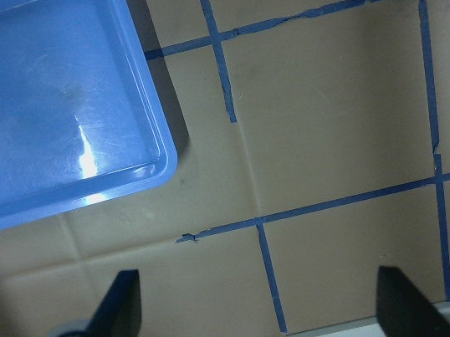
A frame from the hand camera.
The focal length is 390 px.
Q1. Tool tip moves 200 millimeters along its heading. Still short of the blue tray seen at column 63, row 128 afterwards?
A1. Yep

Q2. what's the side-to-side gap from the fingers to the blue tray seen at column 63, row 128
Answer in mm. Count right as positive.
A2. -212

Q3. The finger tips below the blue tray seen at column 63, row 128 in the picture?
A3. Yep

